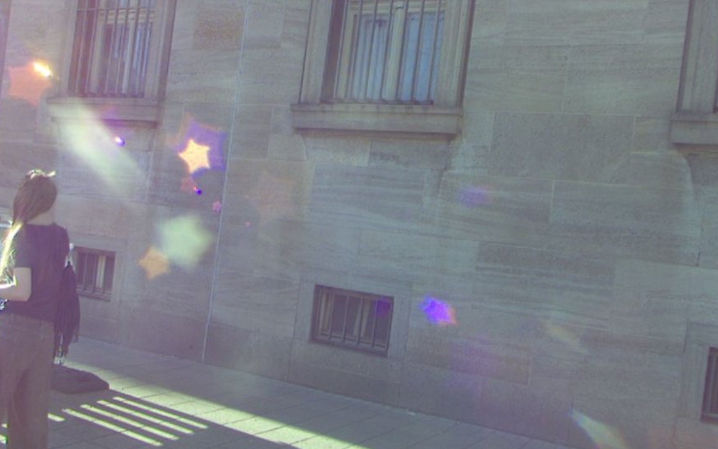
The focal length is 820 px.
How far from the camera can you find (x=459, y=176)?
7229 millimetres

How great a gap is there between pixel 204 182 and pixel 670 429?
190 inches

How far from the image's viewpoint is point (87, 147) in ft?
30.1

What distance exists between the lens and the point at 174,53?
28.6ft

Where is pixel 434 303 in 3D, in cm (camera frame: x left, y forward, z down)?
(-64, 726, 66)

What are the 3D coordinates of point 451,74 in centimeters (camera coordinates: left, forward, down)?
(-79, 731, -125)

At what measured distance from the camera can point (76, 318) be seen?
3.95 m

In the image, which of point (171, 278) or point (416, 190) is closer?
point (416, 190)

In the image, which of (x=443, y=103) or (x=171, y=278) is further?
(x=171, y=278)

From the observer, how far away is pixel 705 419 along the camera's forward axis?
637 cm

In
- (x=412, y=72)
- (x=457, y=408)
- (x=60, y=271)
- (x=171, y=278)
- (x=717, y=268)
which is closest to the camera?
(x=60, y=271)

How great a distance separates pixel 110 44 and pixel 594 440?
6.39 meters

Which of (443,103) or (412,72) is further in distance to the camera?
(412,72)

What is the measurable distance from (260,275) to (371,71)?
2.17m

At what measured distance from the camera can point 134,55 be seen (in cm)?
899

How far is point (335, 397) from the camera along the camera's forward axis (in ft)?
24.6

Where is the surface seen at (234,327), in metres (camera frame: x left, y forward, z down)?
(1.25, 8.11, 0.99)

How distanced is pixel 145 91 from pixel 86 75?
121cm

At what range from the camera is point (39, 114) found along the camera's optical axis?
9559mm

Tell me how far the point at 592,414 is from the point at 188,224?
430 cm

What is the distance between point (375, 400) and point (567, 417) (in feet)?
5.44

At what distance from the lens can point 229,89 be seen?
837 cm

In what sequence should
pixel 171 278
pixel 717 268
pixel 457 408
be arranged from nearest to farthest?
pixel 717 268 < pixel 457 408 < pixel 171 278
